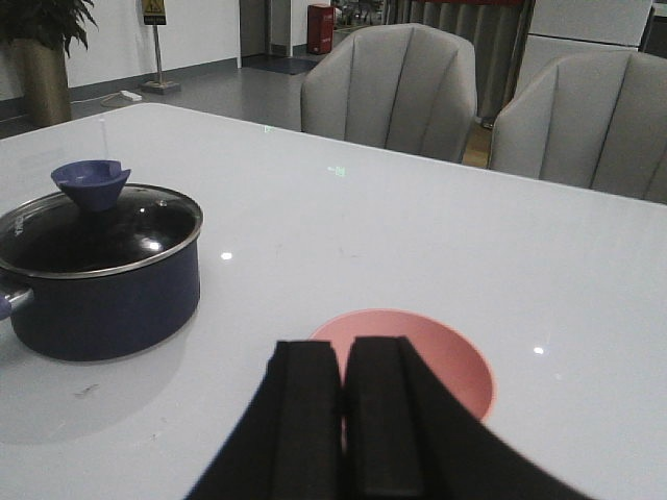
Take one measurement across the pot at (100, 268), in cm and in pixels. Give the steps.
True size ≈ 16.8 cm
Opposite edges: (101, 160), (101, 358)
Apparent size = 358 - 160 = 198 px
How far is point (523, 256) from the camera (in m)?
0.625
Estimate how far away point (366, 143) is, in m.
1.460
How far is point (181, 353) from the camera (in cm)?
44.1
